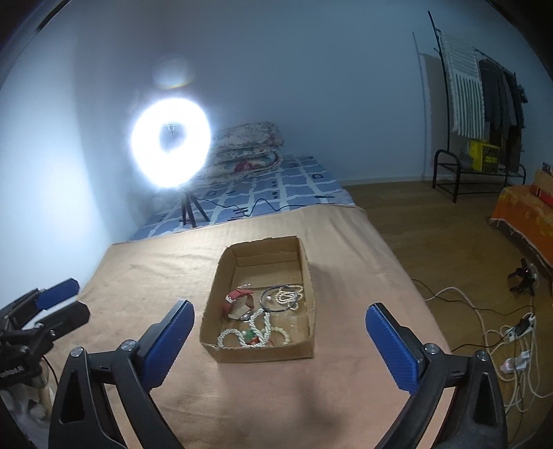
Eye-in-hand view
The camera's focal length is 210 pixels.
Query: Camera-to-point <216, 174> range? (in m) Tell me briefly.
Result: Maybe 1.22 m.
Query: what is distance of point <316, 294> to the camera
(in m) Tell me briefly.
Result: Depth: 0.40 m.
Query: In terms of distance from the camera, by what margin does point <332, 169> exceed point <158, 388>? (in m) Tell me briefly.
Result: Just about 1.45 m.
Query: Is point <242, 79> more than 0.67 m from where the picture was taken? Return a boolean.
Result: True
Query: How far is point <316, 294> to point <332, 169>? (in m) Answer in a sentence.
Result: It comes to 1.54 m.
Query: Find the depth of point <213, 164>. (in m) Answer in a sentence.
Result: It's 1.20 m away.
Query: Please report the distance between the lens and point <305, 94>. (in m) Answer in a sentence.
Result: That's 1.36 m.
